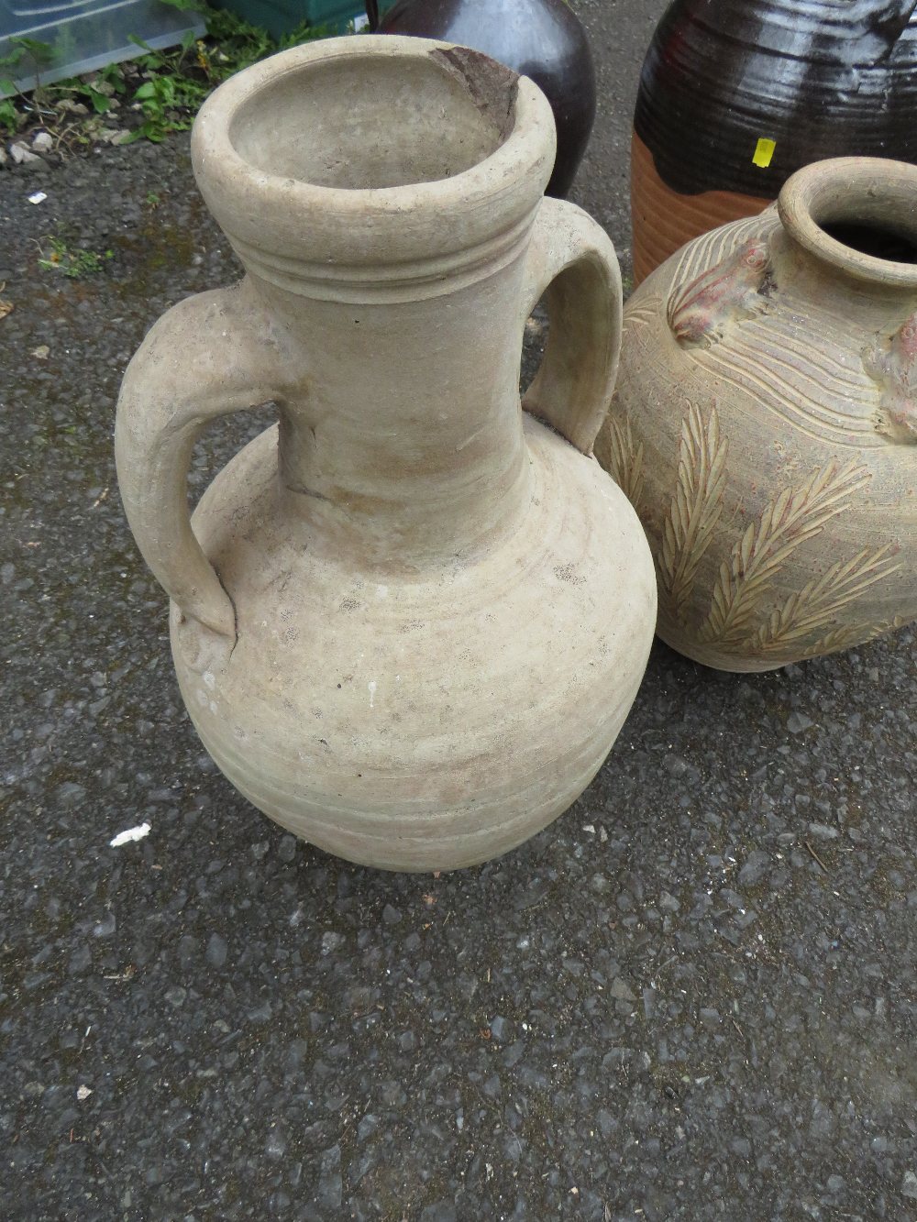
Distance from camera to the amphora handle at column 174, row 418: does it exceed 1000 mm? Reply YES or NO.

NO

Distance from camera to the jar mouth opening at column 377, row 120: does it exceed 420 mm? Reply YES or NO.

YES

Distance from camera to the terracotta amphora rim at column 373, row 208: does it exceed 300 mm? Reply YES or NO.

YES

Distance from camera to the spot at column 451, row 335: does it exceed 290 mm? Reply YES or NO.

YES

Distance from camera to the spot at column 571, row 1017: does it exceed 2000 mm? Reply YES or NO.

NO

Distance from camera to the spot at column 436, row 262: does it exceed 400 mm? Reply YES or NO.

YES

